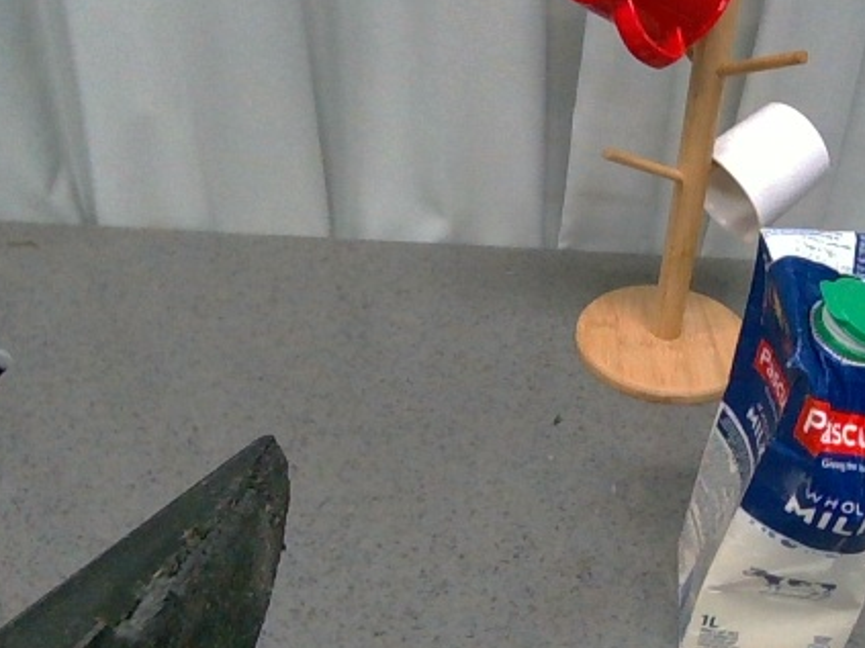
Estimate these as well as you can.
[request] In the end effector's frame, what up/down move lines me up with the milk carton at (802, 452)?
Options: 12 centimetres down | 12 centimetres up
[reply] 12 centimetres down
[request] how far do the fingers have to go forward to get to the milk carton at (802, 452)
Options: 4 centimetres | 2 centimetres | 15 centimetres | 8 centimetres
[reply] 15 centimetres
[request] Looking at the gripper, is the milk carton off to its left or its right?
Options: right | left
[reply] right
